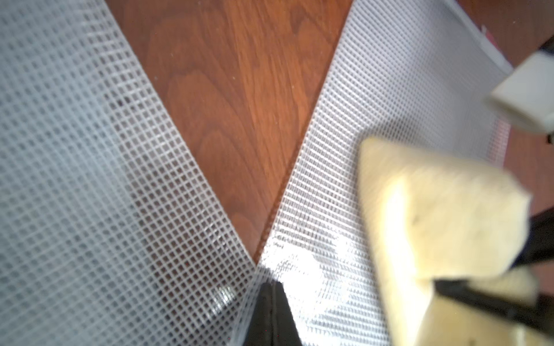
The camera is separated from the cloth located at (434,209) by 94 millimeters.
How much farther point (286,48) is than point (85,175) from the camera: 28 millimeters.
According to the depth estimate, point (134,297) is 78 millimeters from the camera.
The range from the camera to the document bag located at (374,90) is 115 millimeters.
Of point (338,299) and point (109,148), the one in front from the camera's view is point (109,148).
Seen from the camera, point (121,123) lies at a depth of 76 millimeters.
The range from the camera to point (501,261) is 90 millimeters.
